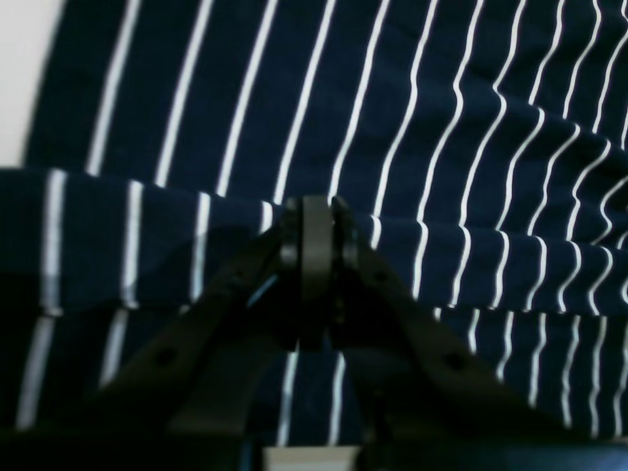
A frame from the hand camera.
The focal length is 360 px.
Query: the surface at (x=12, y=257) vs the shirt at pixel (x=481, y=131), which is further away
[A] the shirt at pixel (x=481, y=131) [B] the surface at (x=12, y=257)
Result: [A]
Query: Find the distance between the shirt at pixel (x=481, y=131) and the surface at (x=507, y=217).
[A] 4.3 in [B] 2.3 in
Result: [B]
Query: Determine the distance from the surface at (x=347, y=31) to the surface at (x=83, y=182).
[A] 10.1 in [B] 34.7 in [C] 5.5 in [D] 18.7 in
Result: [C]
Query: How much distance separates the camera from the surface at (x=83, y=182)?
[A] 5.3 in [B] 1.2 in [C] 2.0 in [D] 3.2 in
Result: [A]
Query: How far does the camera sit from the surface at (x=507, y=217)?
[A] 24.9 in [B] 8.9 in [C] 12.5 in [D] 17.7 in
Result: [B]
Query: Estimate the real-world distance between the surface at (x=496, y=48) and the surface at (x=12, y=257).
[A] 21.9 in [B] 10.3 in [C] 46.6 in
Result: [B]
